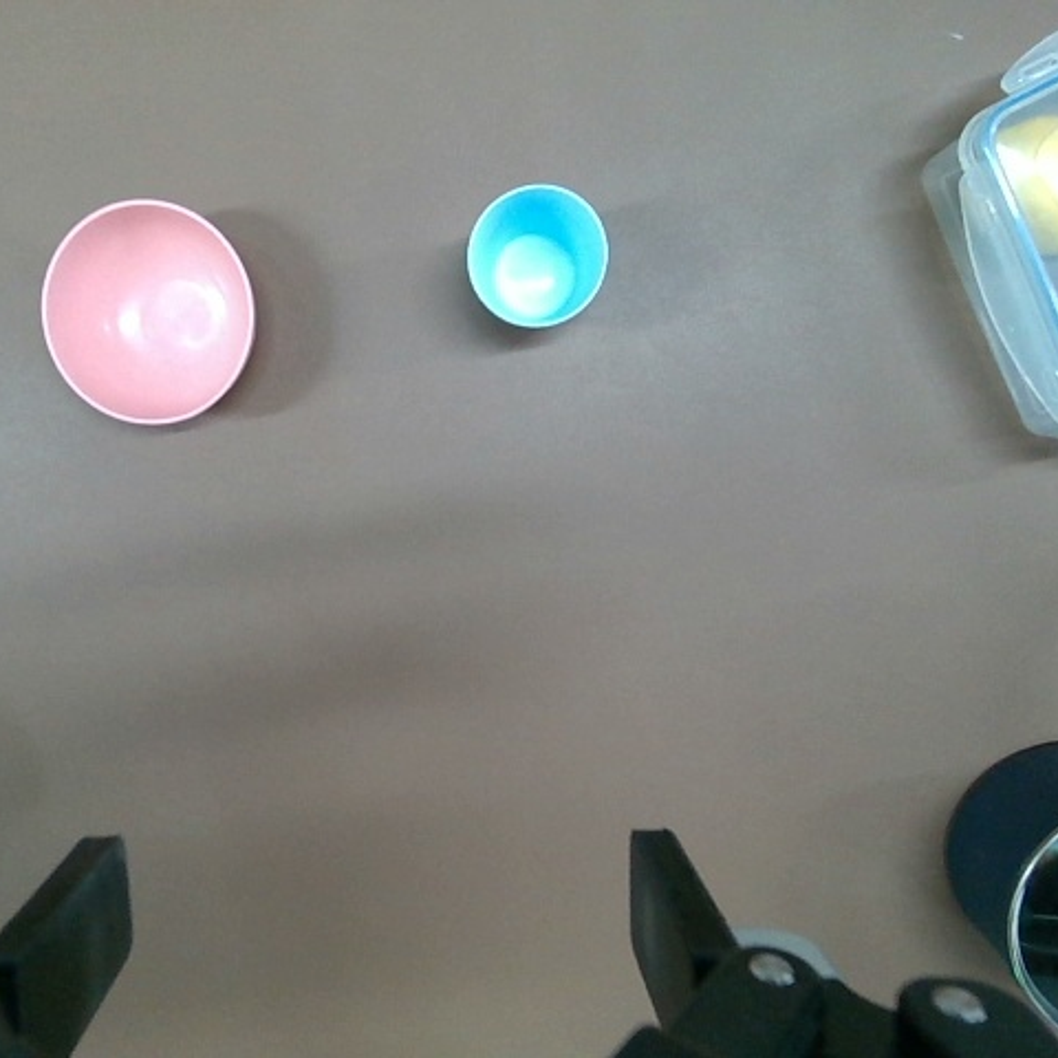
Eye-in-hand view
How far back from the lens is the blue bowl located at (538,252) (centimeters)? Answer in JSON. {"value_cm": 53.7}
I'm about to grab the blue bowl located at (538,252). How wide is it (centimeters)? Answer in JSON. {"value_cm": 8.3}
